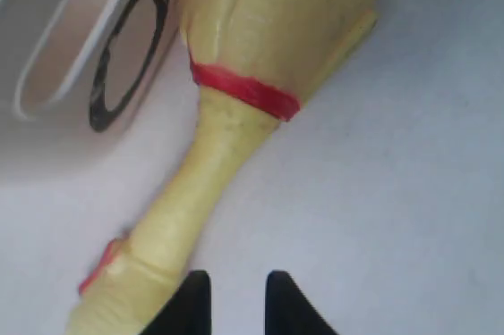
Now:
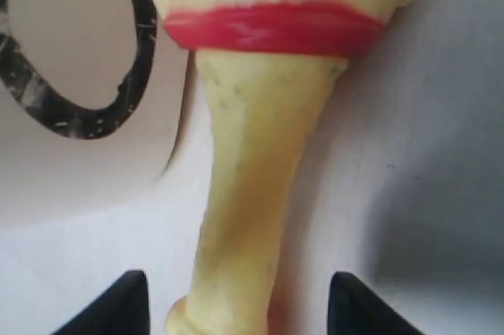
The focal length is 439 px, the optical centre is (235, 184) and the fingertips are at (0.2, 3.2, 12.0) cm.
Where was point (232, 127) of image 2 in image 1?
[229, 141]
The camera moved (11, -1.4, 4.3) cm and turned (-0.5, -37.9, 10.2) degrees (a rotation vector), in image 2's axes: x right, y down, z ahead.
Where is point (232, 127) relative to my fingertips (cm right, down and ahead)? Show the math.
Same point in image 1: (229, 141)
Lens distortion: small
With the camera's turn undone = (229, 141) rotated by (0.5, 37.9, -10.2) degrees = (554, 97)
Parallax in x = 554 - 232 = 322 px
Pixels from centre = 554 - 235 = 319 px
Depth = (focal length · move right - pixels from centre · move ahead) / parallax = (439 · 11 - 319 · 4.3) / 322 = (4829 - 1371.7) / 322 = 3457.3 / 322 = 10.7 cm
Right of the camera = (x - centre x) · depth / focal length = (232 - 235) · 10.7 / 439 = -0.1 cm
Down from the camera = (y - centre y) · depth / focal length = (127 - 184) · 10.7 / 439 = -1.4 cm
From the fingertips = (right, down, depth) - fingertips = (-0.1, -1.4, 10.7) - (0.2, 3.2, 12.0) = (-0.3, -4.6, -1.3) cm
Would closing now pinch that exact spot? no
